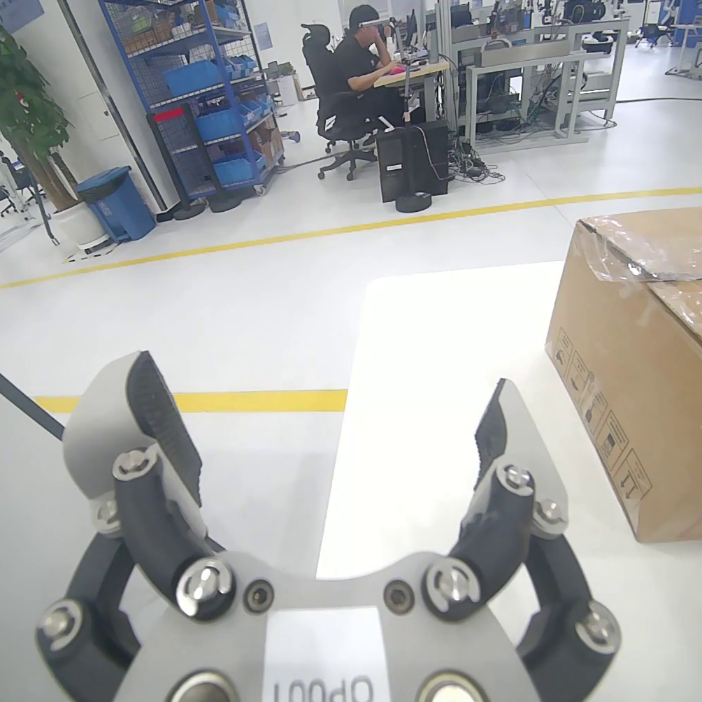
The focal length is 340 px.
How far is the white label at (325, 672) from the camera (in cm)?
5.3
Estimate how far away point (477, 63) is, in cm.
273.8
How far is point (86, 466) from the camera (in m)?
0.09
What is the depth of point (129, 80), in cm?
264.3
